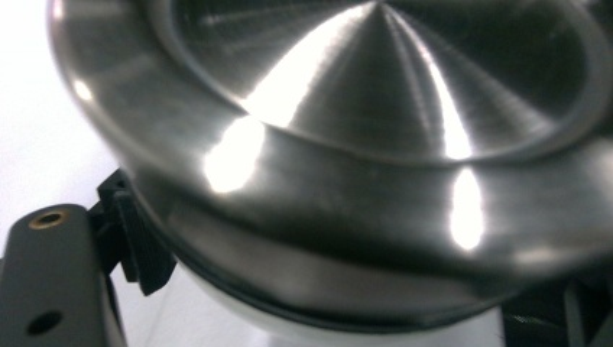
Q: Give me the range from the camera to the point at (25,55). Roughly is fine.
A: roughly 11 in
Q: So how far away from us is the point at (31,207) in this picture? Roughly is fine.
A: roughly 8 in
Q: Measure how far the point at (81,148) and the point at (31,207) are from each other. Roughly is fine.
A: roughly 2 in
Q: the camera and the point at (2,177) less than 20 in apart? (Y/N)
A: Y
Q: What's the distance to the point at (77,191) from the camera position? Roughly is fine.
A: roughly 9 in
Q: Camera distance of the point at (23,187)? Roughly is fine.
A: roughly 9 in
